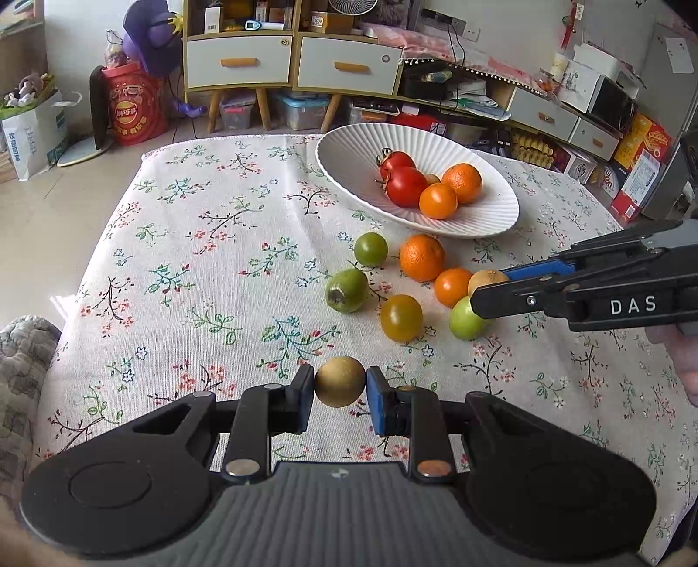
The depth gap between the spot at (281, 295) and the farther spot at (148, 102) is 666 millimetres.
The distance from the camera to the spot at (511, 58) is 1097 millimetres.
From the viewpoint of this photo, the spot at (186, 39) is 712 millimetres away.
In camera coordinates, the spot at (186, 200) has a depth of 280 millimetres.
